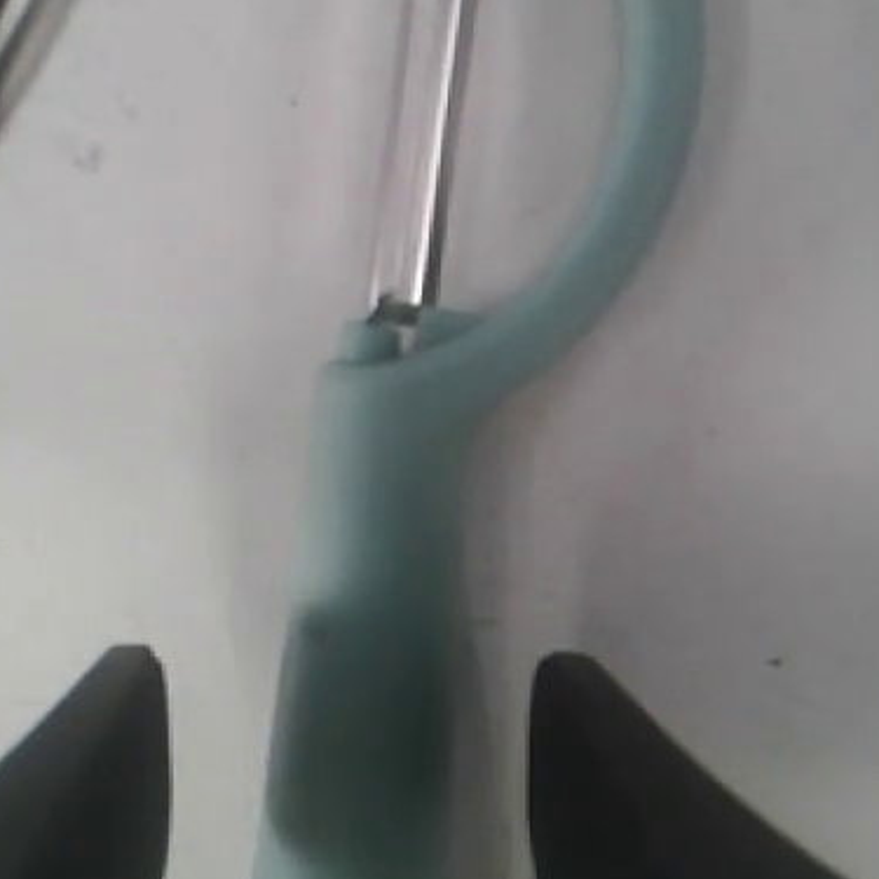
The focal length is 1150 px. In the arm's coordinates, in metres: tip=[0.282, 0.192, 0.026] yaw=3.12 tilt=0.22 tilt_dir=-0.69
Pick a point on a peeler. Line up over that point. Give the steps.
Peeler: pixel (369, 603)
Where the gripper would land: (360, 756)
Error right in the image ≈ 0.000 m
Error up in the image ≈ 0.015 m
Image right, in the arm's axes = (cos(yaw), sin(yaw)) = (cos(3.12), sin(3.12)) = (-1.000, 0.022)
Image up, in the arm's axes = (-sin(yaw), cos(yaw)) = (-0.022, -1.000)
Move = error right * image right + error up * image up = 0.000 * (-1.000, 0.022) + 0.015 * (-0.022, -1.000) = (0.000, -0.015) m
New position = tip + move = (0.282, 0.192) + (0.000, -0.015) = (0.282, 0.177) m
Length of the move = sqrt(0.000^2 + (-0.015)^2) = 0.015 m
Already lined up (within 0.02 m)? 0.015 < 0.02, so yes
